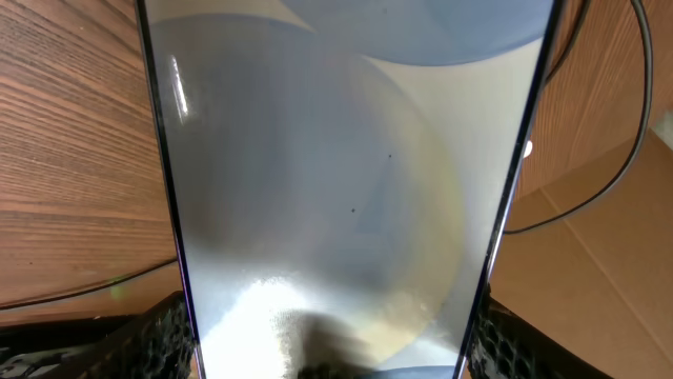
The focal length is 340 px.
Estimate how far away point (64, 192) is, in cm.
20.1
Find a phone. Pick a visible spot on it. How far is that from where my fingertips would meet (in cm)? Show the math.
Where the fingertips would meet: pixel (334, 311), depth ≈ 9.5 cm
Phone: pixel (344, 106), depth ≈ 6.5 cm
Forward = object depth − fingertip depth = 6.5 − 9.5 = -3.0 cm
Right of the fingertips ≈ 0.2 cm
Down from the fingertips ≈ -5.0 cm
Distance = √(forward² + right² + down²) = √((-3.0)² + 0.2² + (-5.0)²) = 5.8 cm
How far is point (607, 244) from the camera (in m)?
0.634
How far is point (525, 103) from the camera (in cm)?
6.5
